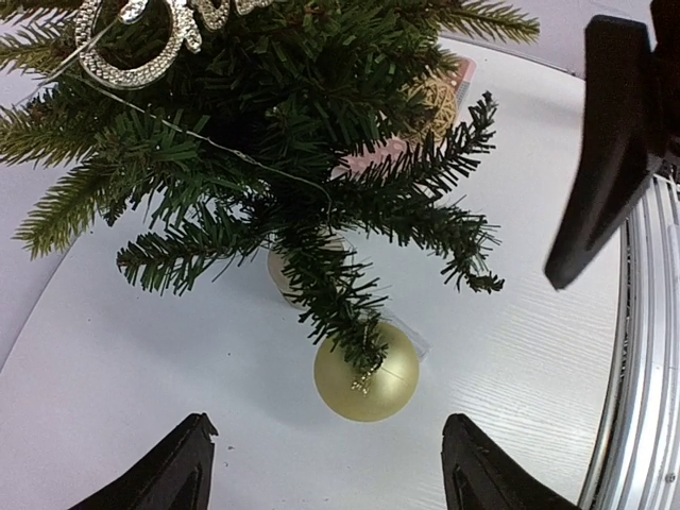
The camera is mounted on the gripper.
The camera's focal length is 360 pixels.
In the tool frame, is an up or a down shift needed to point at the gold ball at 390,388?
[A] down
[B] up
A
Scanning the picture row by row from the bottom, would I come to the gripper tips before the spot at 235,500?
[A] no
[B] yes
A
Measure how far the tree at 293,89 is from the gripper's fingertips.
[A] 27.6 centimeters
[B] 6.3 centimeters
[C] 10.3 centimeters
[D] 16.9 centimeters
C
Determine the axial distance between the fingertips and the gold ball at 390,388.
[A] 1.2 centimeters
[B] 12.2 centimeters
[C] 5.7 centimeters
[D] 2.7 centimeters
C
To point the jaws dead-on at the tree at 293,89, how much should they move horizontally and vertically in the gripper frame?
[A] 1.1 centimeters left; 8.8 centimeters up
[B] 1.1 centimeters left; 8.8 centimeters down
A
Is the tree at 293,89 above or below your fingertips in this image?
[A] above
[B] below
A
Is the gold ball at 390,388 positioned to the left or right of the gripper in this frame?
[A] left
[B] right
B
